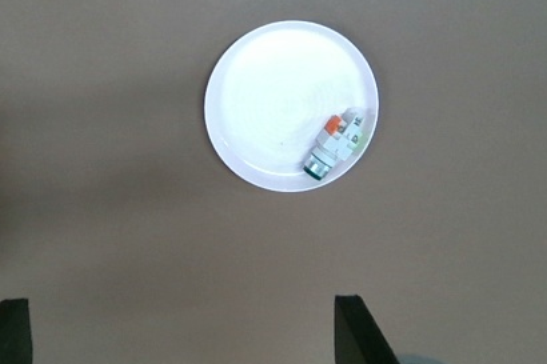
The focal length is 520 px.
the white plate at (267, 112) horizontal side vs hand: Right.
TCP approach offset of the white plate at (267, 112): 406 millimetres.
wrist-cam vertical offset from the gripper axis to the white plate at (267, 112): Up by 20 millimetres.
